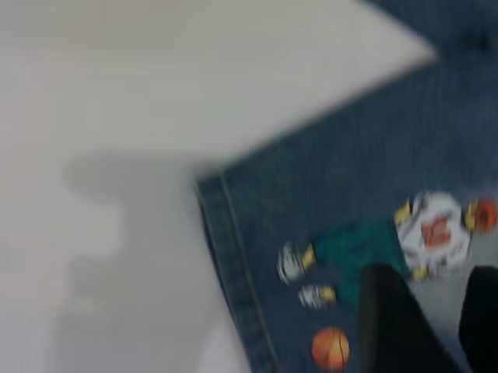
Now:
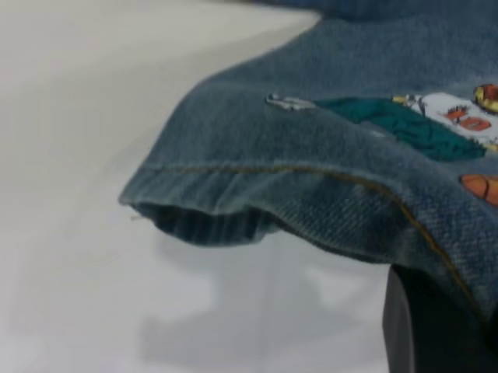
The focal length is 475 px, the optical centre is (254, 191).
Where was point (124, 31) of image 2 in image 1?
out of view
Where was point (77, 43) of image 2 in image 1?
out of view
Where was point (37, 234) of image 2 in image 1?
[165, 145]
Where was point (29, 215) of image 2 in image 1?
[163, 126]
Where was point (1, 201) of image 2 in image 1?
[143, 105]
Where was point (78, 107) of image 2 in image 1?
[233, 46]
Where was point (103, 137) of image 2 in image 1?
[246, 81]
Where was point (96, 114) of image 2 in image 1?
[247, 58]
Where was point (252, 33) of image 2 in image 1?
[398, 36]
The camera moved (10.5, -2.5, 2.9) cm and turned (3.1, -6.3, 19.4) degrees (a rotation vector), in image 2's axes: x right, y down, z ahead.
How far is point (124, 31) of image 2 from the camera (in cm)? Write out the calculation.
In image 1: out of view, so can't triangulate
Depth by eye ~ 31.6 cm
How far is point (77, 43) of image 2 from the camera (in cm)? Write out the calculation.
In image 1: out of view, so can't triangulate
Depth by eye ~ 31.3 cm
